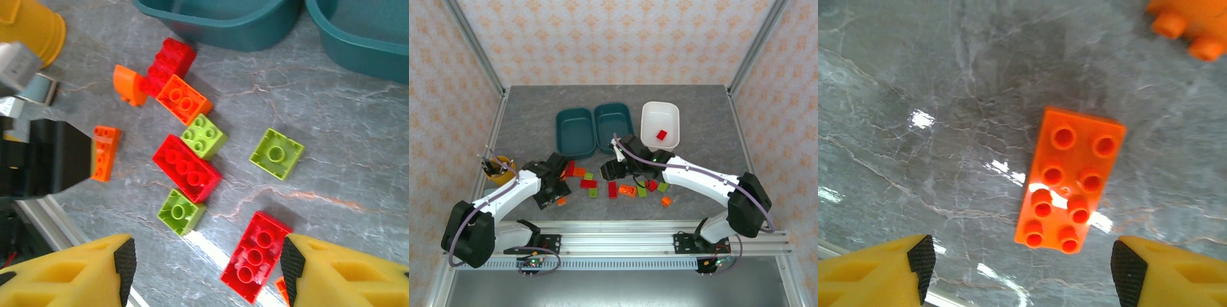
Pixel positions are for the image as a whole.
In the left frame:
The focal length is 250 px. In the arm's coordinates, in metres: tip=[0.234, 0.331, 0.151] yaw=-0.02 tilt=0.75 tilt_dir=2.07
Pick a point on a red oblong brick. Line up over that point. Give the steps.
Red oblong brick: pixel (256, 256)
Going straight down, the gripper lands at: (269, 220)
Offset right in the image ~ -0.012 m
Offset up in the image ~ -0.028 m
Image right, in the arm's axes = (cos(yaw), sin(yaw)) = (cos(-0.02), sin(-0.02)) = (1.000, -0.020)
Image up, in the arm's axes = (-sin(yaw), cos(yaw)) = (0.020, 1.000)
Move = offset right * image right + offset up * image up = -0.012 * (1.000, -0.020) + (-0.028) * (0.020, 1.000) = (-0.013, -0.028) m
Goal = tip + move = (0.234, 0.331) + (-0.013, -0.028) = (0.221, 0.303) m
Distance to move = sqrt((-0.013)**2 + (-0.028)**2) = 0.031 m
Lined up already (within 0.02 m)? 0.031 >= 0.02, so no
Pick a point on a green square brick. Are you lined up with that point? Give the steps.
Green square brick: pixel (181, 211)
Going straight down, the gripper lands at: (269, 220)
Offset right in the image ~ -0.083 m
Offset up in the image ~ 0.004 m
Image right, in the arm's axes = (cos(yaw), sin(yaw)) = (cos(-0.02), sin(-0.02)) = (1.000, -0.020)
Image up, in the arm's axes = (-sin(yaw), cos(yaw)) = (0.020, 1.000)
Move = offset right * image right + offset up * image up = -0.083 * (1.000, -0.020) + 0.004 * (0.020, 1.000) = (-0.083, 0.006) m
Goal = tip + move = (0.234, 0.331) + (-0.083, 0.006) = (0.151, 0.337) m
Distance to move = sqrt((-0.083)**2 + 0.006**2) = 0.083 m
Lined up (within 0.02 m)? 0.083 >= 0.02, so no
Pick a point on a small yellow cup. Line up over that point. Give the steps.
Small yellow cup: pixel (32, 26)
Going straight down, the gripper lands at: (269, 220)
Offset right in the image ~ -0.293 m
Offset up in the image ~ 0.240 m
Image right, in the arm's axes = (cos(yaw), sin(yaw)) = (cos(-0.02), sin(-0.02)) = (1.000, -0.020)
Image up, in the arm's axes = (-sin(yaw), cos(yaw)) = (0.020, 1.000)
Move = offset right * image right + offset up * image up = -0.293 * (1.000, -0.020) + 0.240 * (0.020, 1.000) = (-0.288, 0.246) m
Goal = tip + move = (0.234, 0.331) + (-0.288, 0.246) = (-0.054, 0.577) m
Distance to move = sqrt((-0.288)**2 + 0.246**2) = 0.379 m
Lined up already (within 0.02 m)? 0.379 >= 0.02, so no
